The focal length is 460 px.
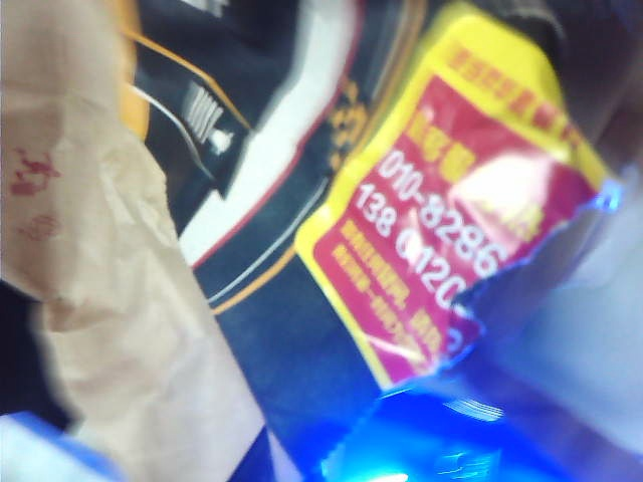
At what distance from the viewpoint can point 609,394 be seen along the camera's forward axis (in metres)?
0.201
